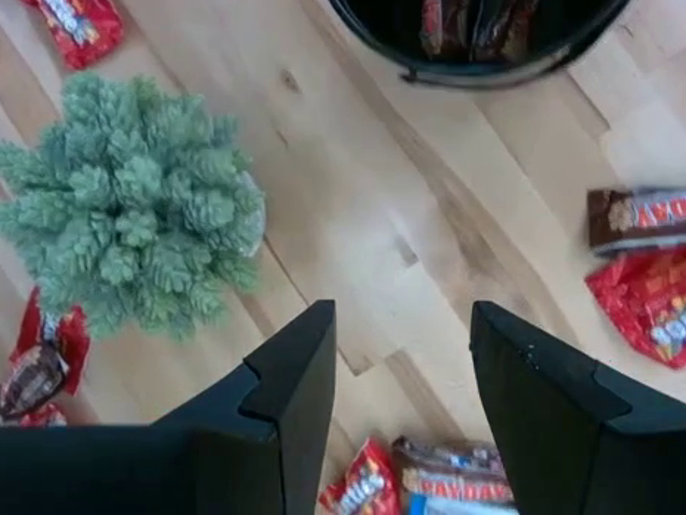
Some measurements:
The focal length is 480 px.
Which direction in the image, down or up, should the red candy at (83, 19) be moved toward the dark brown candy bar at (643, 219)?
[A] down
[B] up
A

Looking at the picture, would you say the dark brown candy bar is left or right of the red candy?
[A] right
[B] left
A

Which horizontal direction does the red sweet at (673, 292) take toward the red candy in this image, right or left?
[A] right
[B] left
B

